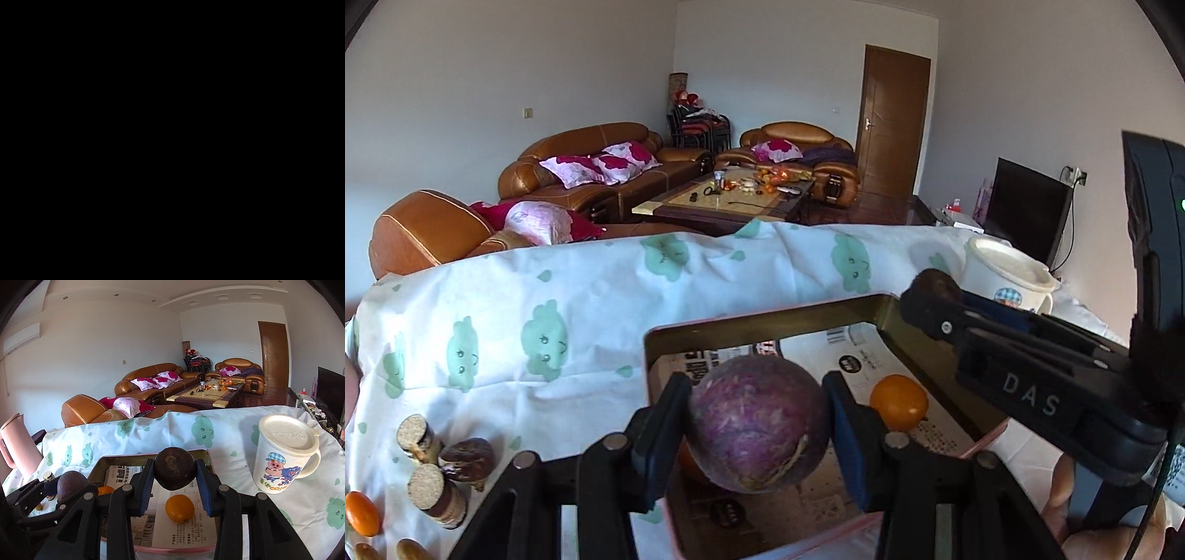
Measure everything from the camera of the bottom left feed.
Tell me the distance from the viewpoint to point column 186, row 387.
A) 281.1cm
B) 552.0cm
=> A
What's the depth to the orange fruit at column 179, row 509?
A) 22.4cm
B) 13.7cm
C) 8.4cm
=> B
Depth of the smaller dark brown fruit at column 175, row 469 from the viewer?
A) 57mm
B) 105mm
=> B
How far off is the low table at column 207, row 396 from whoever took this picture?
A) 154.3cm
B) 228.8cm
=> A
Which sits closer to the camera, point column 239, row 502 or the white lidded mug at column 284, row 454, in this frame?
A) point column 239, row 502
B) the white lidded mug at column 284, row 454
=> A
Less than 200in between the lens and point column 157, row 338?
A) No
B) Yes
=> B
